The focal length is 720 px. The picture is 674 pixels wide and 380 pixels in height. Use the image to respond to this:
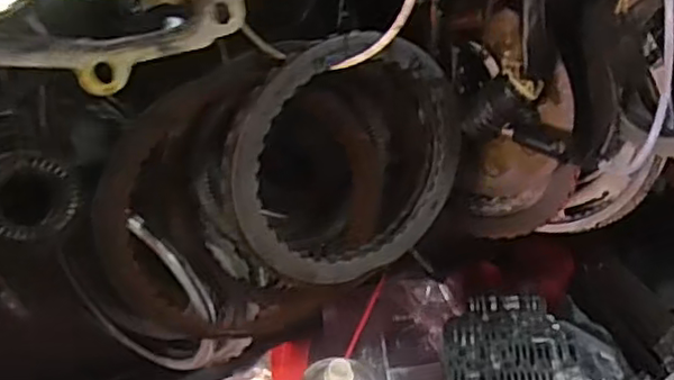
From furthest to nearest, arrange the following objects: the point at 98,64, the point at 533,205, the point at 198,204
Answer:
the point at 533,205, the point at 198,204, the point at 98,64

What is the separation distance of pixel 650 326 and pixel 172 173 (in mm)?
531

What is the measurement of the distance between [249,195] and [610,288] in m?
0.50

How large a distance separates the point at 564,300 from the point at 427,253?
0.17 meters

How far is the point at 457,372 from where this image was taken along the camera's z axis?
701 millimetres

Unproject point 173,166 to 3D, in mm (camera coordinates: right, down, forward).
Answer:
(-109, -15, 476)

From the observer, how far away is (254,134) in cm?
43.8

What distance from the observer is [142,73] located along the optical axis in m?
0.51

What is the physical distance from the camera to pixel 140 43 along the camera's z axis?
0.31 m

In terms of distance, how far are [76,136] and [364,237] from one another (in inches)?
8.61

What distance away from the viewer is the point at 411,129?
525 millimetres

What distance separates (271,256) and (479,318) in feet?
1.12

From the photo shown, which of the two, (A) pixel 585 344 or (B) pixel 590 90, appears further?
(A) pixel 585 344

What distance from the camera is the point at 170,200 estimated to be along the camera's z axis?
48.7 centimetres

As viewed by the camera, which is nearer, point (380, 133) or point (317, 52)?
point (317, 52)

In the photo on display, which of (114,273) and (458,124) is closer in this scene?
(114,273)

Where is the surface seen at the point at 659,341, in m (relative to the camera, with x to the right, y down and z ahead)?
(0.326, 0.152, 0.727)

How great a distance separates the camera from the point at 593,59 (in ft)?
1.72

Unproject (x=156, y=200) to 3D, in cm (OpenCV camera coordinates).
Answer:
(-12.3, 0.7, 48.5)

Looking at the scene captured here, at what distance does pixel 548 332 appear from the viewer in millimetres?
710

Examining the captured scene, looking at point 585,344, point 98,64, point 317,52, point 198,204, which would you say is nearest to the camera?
point 98,64

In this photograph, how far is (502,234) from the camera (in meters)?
0.59

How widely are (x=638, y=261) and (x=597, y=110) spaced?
325 millimetres
